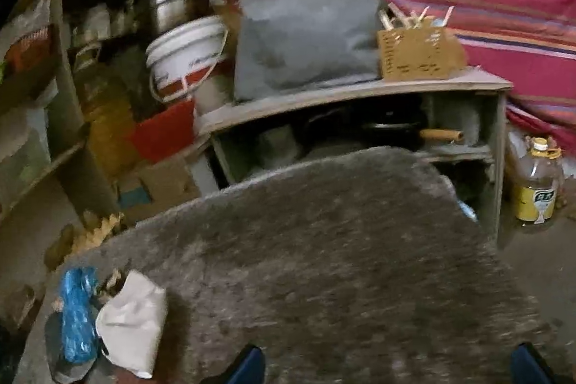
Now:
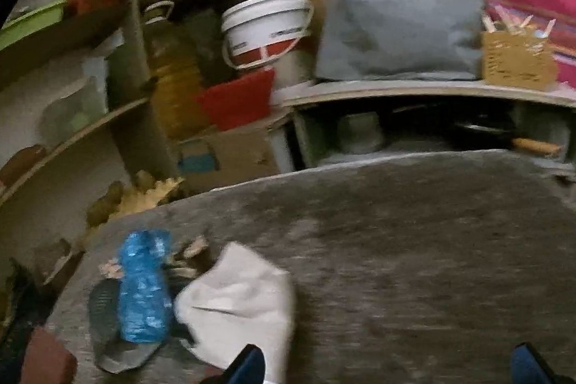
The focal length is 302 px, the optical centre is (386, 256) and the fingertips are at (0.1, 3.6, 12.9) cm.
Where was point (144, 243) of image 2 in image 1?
[77, 280]
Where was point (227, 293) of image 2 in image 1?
[123, 310]
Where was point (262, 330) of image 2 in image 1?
[143, 336]
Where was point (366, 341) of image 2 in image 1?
[217, 339]
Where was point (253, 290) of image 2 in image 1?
[138, 306]
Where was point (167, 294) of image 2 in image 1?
[92, 322]
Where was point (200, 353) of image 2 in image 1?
[113, 360]
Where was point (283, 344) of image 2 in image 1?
[153, 346]
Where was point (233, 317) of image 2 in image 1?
[127, 328]
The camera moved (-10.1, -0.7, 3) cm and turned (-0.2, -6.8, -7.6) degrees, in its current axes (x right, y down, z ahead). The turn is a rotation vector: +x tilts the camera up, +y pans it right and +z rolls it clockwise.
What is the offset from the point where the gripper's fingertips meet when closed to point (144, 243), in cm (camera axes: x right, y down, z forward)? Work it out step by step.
Same point in image 1: (77, 280)
Lens distortion: too large to triangulate
Depth: about 19.4 cm
Right of the camera: about -20.5 cm
Down from the camera: about -1.1 cm
Offset = (right, down, depth) - fingertips = (-20.5, -1.1, 19.4) - (0.1, 3.6, 12.9) = (-20.6, -4.7, 6.5) cm
Between the fingers? no
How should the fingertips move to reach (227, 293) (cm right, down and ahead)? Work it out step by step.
Same point in image 1: (123, 310)
Lens distortion: too large to triangulate
Depth: about 17.4 cm
Right of the camera: about -10.3 cm
Down from the camera: about 2.3 cm
Offset = (right, down, depth) - fingertips = (-10.3, 2.3, 17.4) - (0.1, 3.6, 12.9) = (-10.4, -1.3, 4.5) cm
Between the fingers? no
